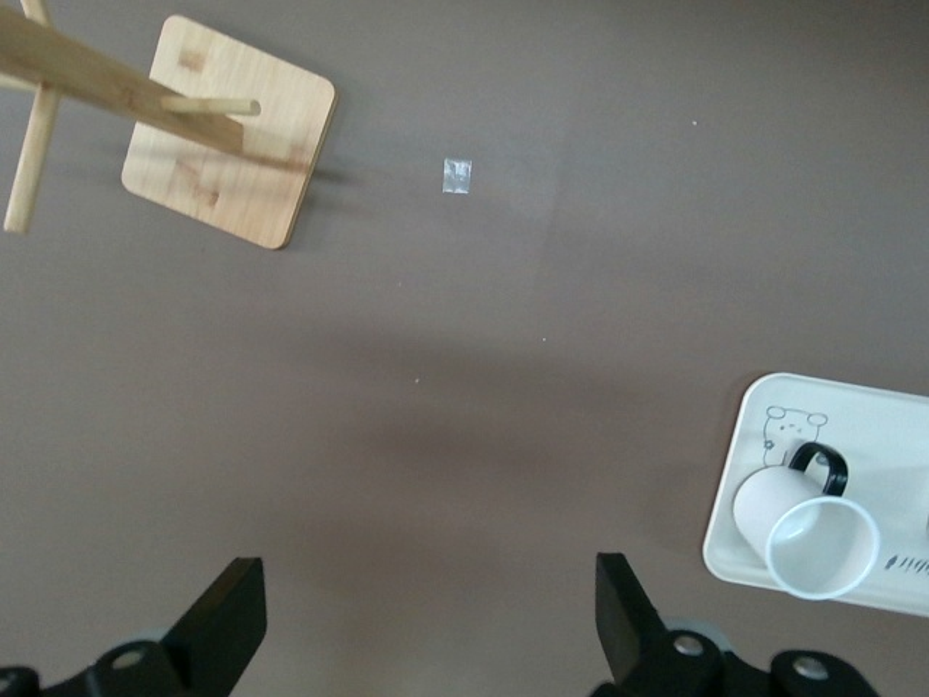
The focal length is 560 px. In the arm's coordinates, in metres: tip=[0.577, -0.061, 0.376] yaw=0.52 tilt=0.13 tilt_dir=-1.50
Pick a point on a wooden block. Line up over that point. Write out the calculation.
Wooden block: at (250, 196)
Going straight down, the gripper lands at: (480, 340)
Gap right in the image ~ -0.210 m
Gap up in the image ~ 0.137 m
Image right, in the arm's axes = (cos(yaw), sin(yaw)) = (cos(0.52), sin(0.52)) = (0.868, 0.497)
Image up, in the arm's axes = (-sin(yaw), cos(yaw)) = (-0.497, 0.868)
Move = gap right * image right + gap up * image up = -0.210 * (0.868, 0.497) + 0.137 * (-0.497, 0.868) = (-0.250, 0.015) m
New position = tip + move = (0.577, -0.061) + (-0.250, 0.015) = (0.327, -0.046) m
Distance to move = sqrt((-0.250)**2 + 0.015**2) = 0.250 m
Lined up already (within 0.02 m)? 0.250 >= 0.02, so no
